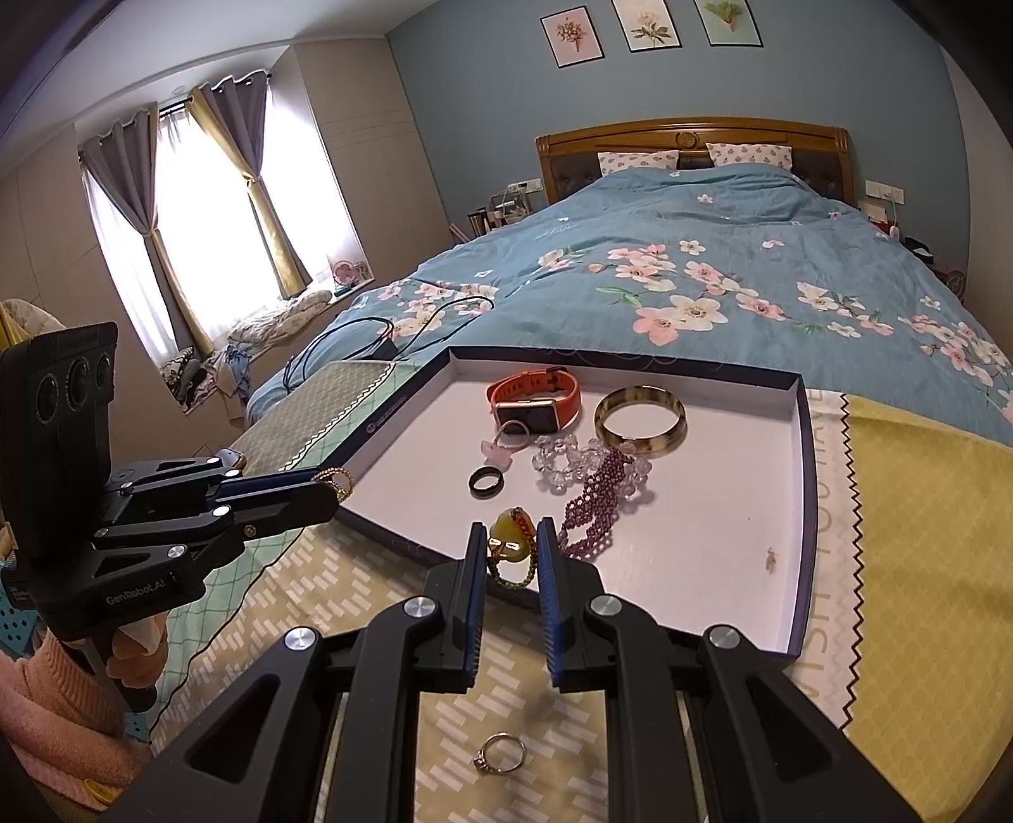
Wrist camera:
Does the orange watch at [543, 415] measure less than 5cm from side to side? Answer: no
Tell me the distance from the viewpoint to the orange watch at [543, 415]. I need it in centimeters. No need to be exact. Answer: 26
